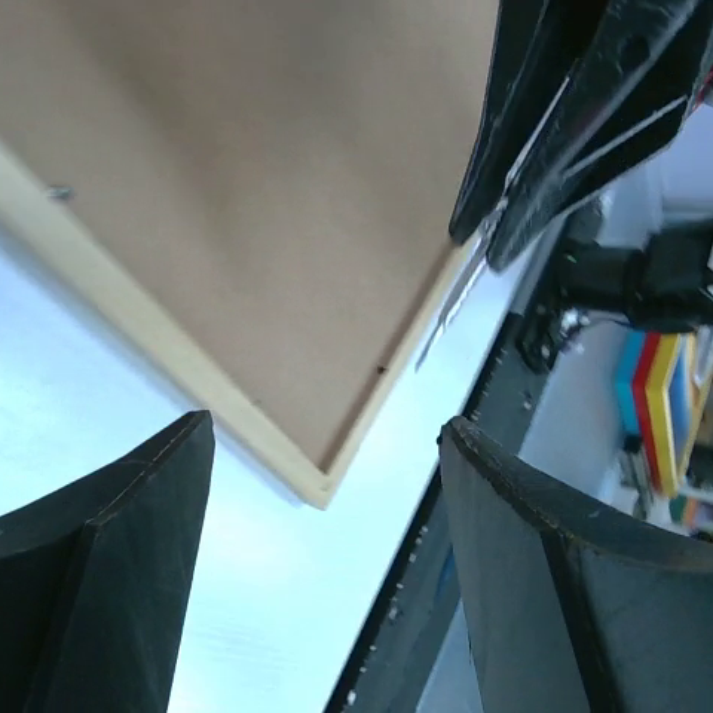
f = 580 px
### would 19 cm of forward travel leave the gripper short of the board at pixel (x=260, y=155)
no

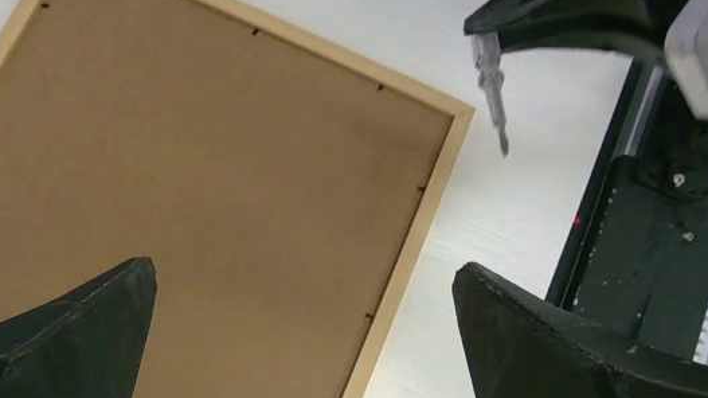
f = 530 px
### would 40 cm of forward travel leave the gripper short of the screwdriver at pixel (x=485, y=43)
no

